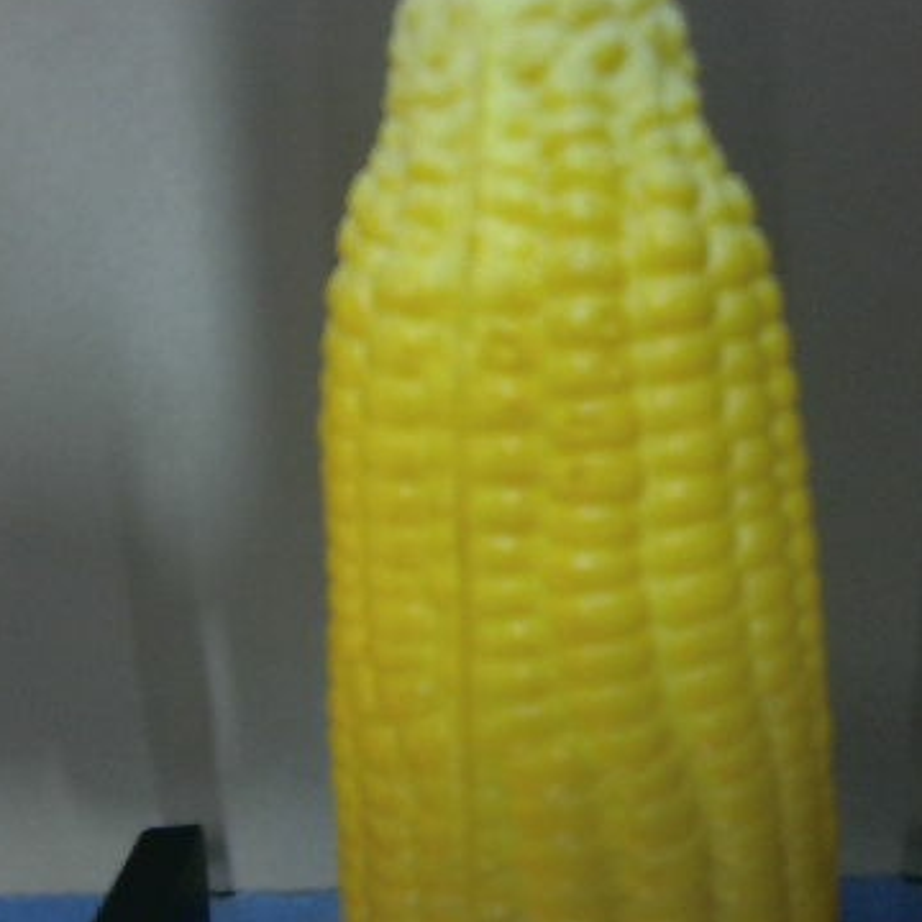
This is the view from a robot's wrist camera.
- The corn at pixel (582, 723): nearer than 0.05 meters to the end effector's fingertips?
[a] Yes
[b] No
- [b] No
